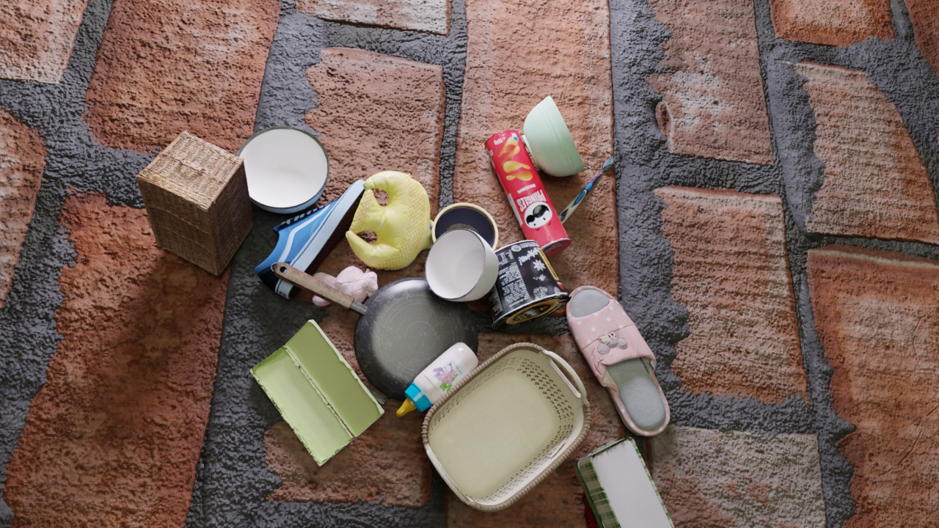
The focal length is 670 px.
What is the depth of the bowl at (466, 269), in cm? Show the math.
Edges: (462, 228), (462, 302)
True size across the line of sight ≈ 11.6 cm
Apparent size = 302 − 228 = 74 px
Distance = focal length × true size ÷ apparent size = 670 × 11.6 ÷ 74 = 105.0 cm
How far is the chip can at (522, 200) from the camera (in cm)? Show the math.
Edges: (497, 132), (555, 254)
True size across the line of sight ≈ 23.9 cm
Apparent size = √((555 − 497)² + (254 − 132)²) = 135 px
Distance = focal length × true size ÷ apparent size = 670 × 23.9 ÷ 135 = 118.6 cm
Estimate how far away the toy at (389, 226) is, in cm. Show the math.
Edges: (389, 170), (389, 270)
True size across the line of sight ≈ 16.8 cm
Apparent size = 270 − 170 = 100 px
Distance = focal length × true size ÷ apparent size = 670 × 16.8 ÷ 100 = 112.6 cm
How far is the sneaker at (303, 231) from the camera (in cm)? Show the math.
Edges: (362, 179), (267, 286)
True size across the line of sight ≈ 23.7 cm
Apparent size = √((362 − 267)² + (286 − 179)²) = 143 px
Distance = focal length × true size ÷ apparent size = 670 × 23.7 ÷ 143 = 111.0 cm
